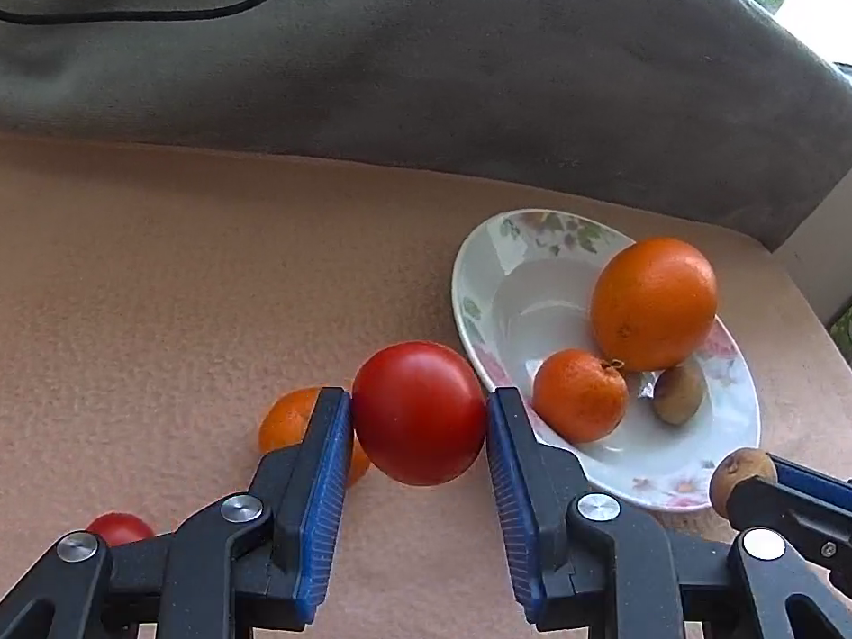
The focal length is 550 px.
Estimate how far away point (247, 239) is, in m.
0.244
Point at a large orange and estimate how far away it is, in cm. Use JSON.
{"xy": [653, 301], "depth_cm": 23.8}
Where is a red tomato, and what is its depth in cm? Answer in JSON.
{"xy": [418, 403], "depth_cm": 11.0}
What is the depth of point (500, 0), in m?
0.232
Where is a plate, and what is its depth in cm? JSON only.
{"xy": [522, 277], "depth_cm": 27.6}
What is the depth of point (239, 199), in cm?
25.7
